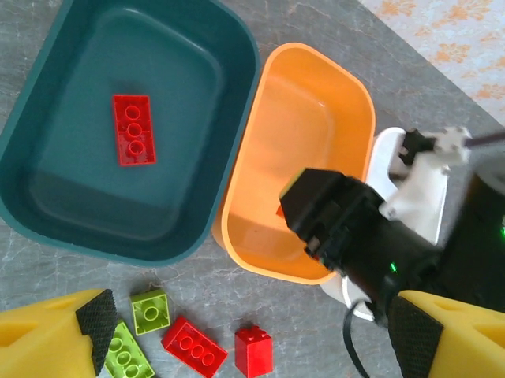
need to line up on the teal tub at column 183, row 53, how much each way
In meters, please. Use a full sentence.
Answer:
The horizontal and vertical correction to target the teal tub at column 183, row 53 is 0.075 m to the left and 0.060 m up.
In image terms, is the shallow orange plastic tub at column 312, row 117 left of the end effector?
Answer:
No.
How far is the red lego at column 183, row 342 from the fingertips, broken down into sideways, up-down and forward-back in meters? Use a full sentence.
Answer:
Relative to the gripper's fingertips, the red lego at column 183, row 342 is positioned 0.068 m to the left, 0.200 m down and 0.141 m forward.
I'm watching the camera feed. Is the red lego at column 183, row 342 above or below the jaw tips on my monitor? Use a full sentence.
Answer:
In the frame, the red lego at column 183, row 342 is below the jaw tips.
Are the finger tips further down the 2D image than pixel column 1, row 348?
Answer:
No.
